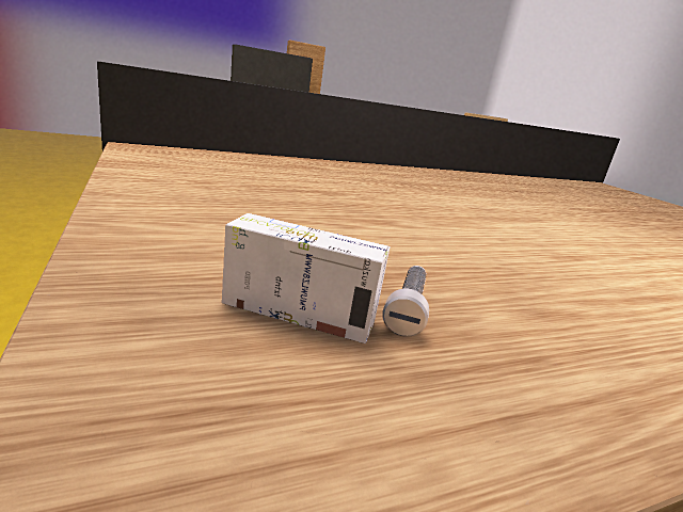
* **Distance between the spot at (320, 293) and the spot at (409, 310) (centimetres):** 7.5
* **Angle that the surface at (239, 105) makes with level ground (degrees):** 90
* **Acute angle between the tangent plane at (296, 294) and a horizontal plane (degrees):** 90
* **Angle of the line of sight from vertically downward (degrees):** 68
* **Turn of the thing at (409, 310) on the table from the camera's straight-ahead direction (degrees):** 12
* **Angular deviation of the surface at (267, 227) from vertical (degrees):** 89
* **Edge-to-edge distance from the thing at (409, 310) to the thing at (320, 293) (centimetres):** 0.6
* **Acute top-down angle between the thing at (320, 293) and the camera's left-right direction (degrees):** 15
